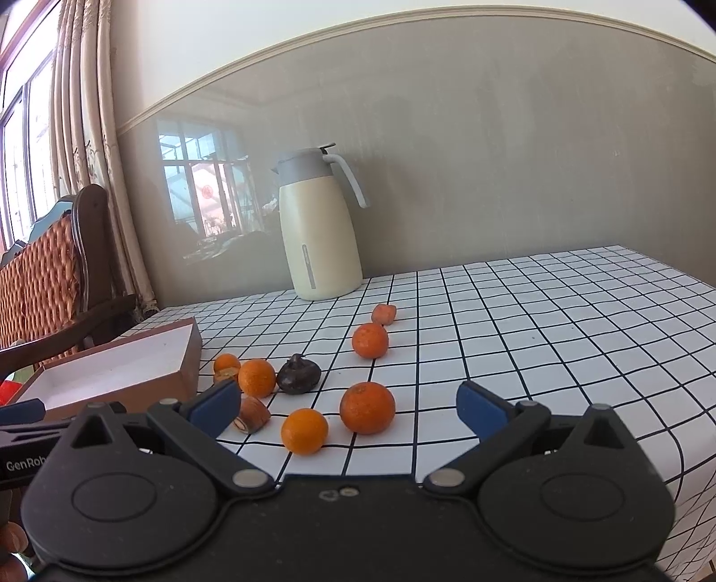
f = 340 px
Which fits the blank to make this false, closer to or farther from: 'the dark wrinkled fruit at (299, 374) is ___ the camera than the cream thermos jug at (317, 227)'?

farther from

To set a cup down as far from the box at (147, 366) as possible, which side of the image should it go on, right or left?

right

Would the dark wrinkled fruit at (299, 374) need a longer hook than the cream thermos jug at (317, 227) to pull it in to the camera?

no

